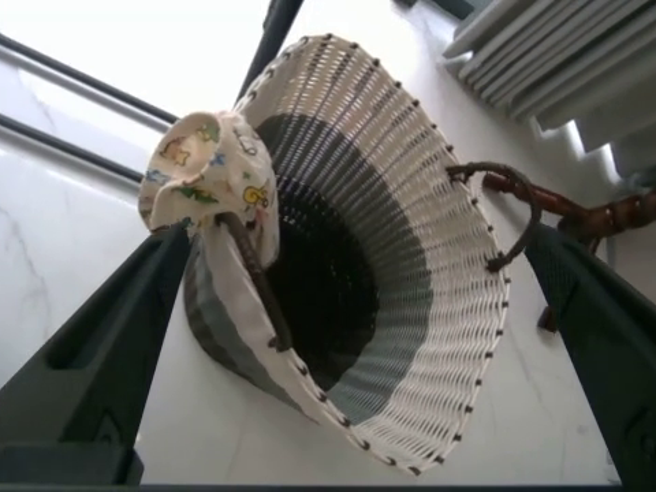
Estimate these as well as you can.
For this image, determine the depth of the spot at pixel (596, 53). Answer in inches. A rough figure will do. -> About 42 inches from the camera.
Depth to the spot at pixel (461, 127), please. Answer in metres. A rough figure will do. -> Roughly 1.22 metres.
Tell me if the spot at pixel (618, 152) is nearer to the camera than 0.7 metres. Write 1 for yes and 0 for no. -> 0
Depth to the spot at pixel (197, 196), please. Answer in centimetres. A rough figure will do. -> Roughly 42 centimetres.
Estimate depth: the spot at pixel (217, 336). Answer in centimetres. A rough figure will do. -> About 66 centimetres from the camera.
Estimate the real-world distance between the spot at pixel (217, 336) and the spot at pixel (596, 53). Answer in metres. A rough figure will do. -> It comes to 1.08 metres.
